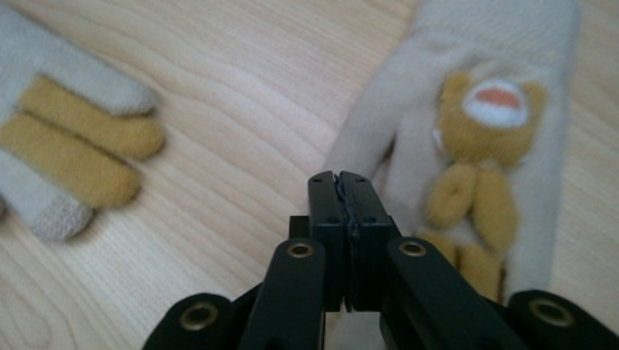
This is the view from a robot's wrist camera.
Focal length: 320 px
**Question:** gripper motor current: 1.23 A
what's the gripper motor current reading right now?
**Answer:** the gripper motor current is 1.23 A.

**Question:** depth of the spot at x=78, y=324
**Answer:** around 12.5 cm

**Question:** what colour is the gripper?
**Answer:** the gripper is black.

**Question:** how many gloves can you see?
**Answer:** there are two gloves.

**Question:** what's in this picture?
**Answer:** a black robot gripper is over a pale wooden surface with two light grey and tan gloves on it, one of them decorated with a little bear.

